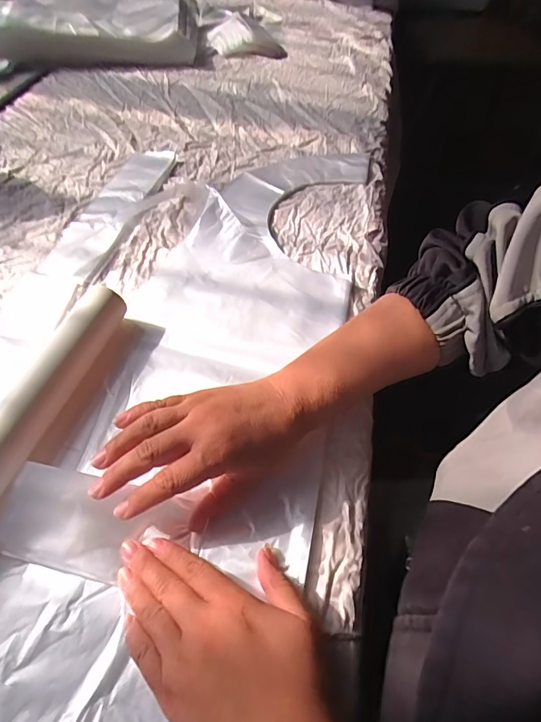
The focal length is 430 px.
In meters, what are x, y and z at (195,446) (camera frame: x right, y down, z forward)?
(-0.048, 0.055, 0.274)

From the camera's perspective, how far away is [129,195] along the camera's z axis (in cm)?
52.2

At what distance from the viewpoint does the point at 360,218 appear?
1.725 feet

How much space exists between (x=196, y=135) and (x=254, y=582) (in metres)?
0.597

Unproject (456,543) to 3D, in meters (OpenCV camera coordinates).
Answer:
(0.093, 0.091, 0.220)

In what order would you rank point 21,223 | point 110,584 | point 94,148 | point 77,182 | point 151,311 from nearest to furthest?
point 110,584, point 151,311, point 21,223, point 77,182, point 94,148

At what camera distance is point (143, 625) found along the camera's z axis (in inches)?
9.75

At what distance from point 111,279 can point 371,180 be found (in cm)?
35.3

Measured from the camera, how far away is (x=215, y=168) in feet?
1.883

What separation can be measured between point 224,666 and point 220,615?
2.4 centimetres

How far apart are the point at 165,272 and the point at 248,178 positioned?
0.189 metres

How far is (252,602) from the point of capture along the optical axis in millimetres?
247

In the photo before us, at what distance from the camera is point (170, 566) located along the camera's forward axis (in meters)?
0.273

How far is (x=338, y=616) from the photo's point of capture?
277 millimetres

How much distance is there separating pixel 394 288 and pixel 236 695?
282 millimetres

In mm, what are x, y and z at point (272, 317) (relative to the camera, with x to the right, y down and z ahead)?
(1, -43, 422)

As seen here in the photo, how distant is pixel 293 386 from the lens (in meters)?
0.311

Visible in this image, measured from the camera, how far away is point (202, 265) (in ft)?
1.487

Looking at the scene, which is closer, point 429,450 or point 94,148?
point 429,450

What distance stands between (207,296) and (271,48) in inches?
25.33

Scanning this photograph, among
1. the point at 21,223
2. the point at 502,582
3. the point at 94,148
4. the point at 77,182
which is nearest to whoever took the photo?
the point at 502,582

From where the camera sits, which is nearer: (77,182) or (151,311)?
(151,311)
